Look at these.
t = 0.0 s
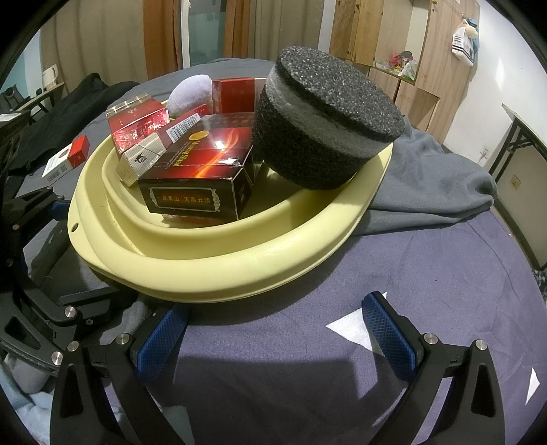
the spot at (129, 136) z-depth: 13.8 cm
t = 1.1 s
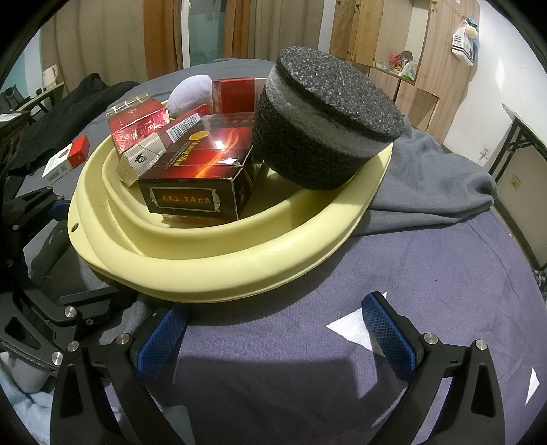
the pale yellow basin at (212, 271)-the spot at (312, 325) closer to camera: The pale yellow basin at (212, 271)
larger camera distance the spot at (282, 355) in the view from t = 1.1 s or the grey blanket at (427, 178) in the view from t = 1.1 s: The grey blanket at (427, 178) in the view from t = 1.1 s
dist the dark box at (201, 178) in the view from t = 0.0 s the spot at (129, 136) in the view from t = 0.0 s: 11.6 cm
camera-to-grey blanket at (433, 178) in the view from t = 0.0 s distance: 15.9 cm
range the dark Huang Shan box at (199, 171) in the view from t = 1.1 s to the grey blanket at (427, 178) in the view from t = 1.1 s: 19.3 cm
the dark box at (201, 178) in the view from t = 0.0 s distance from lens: 9.2 cm
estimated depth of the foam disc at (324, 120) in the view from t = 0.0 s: 6.2 cm
